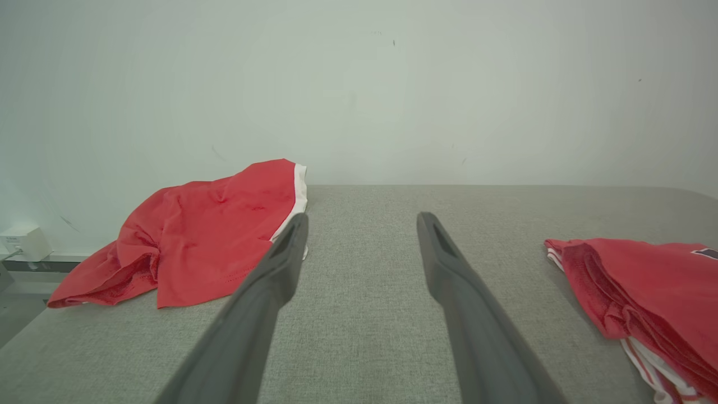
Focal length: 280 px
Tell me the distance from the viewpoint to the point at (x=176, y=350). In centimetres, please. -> 21 cm
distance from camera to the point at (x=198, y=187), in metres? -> 0.39 m
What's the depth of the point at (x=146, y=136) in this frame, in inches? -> 24 in
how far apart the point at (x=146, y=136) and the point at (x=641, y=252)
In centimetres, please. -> 85 cm
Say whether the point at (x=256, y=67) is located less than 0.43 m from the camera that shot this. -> No
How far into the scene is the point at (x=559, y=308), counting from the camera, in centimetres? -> 24 cm
